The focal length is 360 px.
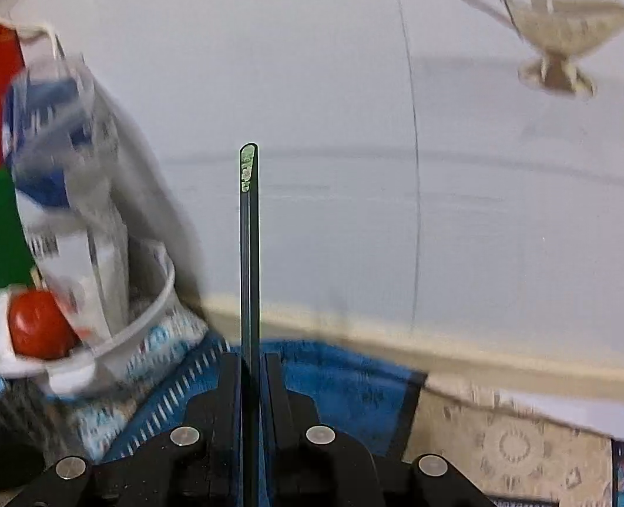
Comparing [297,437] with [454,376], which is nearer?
[297,437]

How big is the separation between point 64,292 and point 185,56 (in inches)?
8.41

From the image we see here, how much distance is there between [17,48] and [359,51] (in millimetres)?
416

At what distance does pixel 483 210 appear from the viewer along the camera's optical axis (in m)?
0.234

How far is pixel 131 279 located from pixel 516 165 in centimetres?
34.4

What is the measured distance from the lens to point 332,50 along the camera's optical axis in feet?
0.704

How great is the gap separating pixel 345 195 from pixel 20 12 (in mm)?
448

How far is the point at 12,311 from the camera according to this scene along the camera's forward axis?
0.787 feet

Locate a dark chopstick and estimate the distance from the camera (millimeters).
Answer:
[248,251], 129 millimeters

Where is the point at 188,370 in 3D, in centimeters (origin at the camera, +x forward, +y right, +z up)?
(31.5, -11.4, -11.1)

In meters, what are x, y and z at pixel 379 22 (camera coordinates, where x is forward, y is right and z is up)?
(0.193, 0.049, 0.145)

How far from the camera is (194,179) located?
315mm

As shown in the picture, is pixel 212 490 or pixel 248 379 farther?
pixel 248 379

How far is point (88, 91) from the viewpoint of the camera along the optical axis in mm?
238

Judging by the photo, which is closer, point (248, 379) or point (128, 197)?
point (248, 379)

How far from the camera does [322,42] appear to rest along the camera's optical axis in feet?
0.699

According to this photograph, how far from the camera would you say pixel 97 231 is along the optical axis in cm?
23.0

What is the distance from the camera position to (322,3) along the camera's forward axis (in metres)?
0.197
